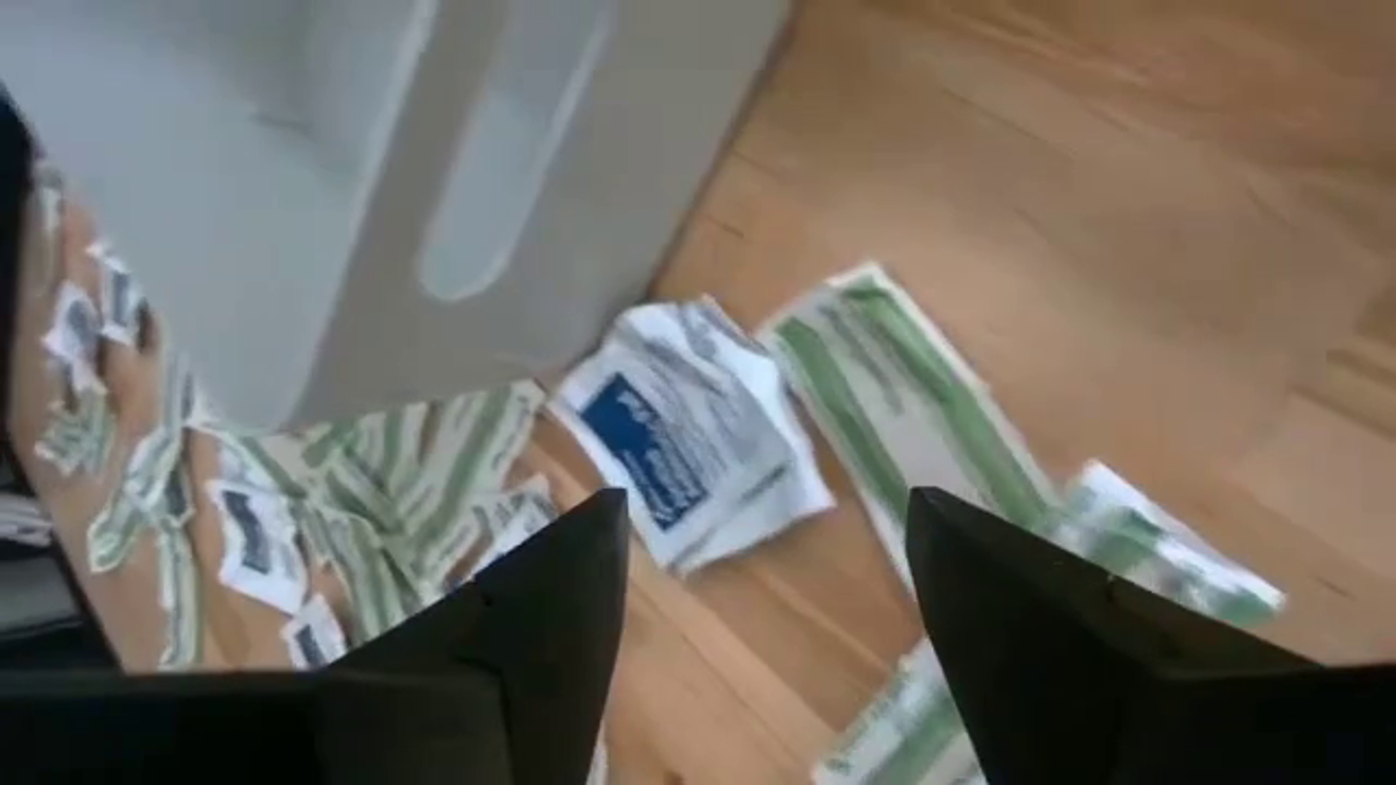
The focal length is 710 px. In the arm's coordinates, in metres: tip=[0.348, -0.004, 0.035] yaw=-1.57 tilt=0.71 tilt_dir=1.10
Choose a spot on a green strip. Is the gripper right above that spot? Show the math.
Green strip: at (906, 415)
Where the gripper would land: (891, 477)
Offset right in the picture ~ 0.003 m
Offset up in the picture ~ 0.012 m
Picture right, in the arm's axes = (cos(yaw), sin(yaw)) = (cos(-1.57), sin(-1.57)) = (0.001, -1.000)
Picture up, in the arm's axes = (-sin(yaw), cos(yaw)) = (1.000, 0.001)
Move = offset right * picture right + offset up * picture up = 0.003 * (0.001, -1.000) + 0.012 * (1.000, 0.001) = (0.012, -0.003) m
Goal = tip + move = (0.348, -0.004) + (0.012, -0.003) = (0.360, -0.007) m
Length of the move = sqrt(0.012**2 + (-0.003)**2) = 0.012 m
Lined up (within 0.02 m)? 0.012 < 0.02, so yes
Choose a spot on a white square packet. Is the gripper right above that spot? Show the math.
White square packet: at (696, 437)
Where the gripper would land: (891, 477)
Offset right in the picture ~ -0.048 m
Offset up in the picture ~ 0.005 m
Picture right, in the arm's axes = (cos(yaw), sin(yaw)) = (cos(-1.57), sin(-1.57)) = (0.001, -1.000)
Picture up, in the arm's axes = (-sin(yaw), cos(yaw)) = (1.000, 0.001)
Move = offset right * picture right + offset up * picture up = -0.048 * (0.001, -1.000) + 0.005 * (1.000, 0.001) = (0.005, 0.048) m
Goal = tip + move = (0.348, -0.004) + (0.005, 0.048) = (0.353, 0.044) m
Length of the move = sqrt(0.005**2 + 0.048**2) = 0.048 m
Lined up (within 0.02 m)? 0.048 >= 0.02, so no
